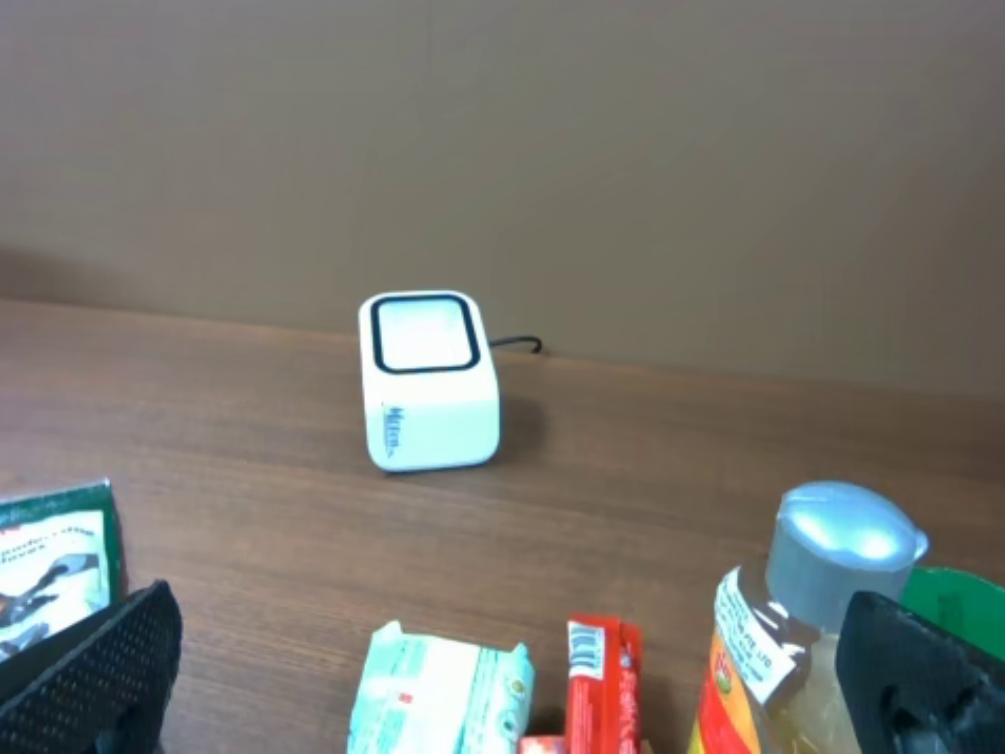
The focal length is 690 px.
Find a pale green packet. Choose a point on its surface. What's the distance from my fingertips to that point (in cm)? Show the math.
Where the fingertips would meet: at (507, 624), depth ≈ 9.5 cm
Pale green packet: at (447, 689), depth ≈ 26.8 cm
Ahead = object depth − fingertip depth = 26.8 − 9.5 = 17.3 cm
Right of the fingertips ≈ -2.4 cm
Down from the fingertips ≈ 9.0 cm
Total distance = √(ahead² + right² + down²) = √(17.3² + (-2.4)² + 9.0²) = 19.6 cm
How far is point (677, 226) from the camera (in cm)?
57.3
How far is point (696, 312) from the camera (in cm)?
60.3
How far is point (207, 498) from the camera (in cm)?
43.2
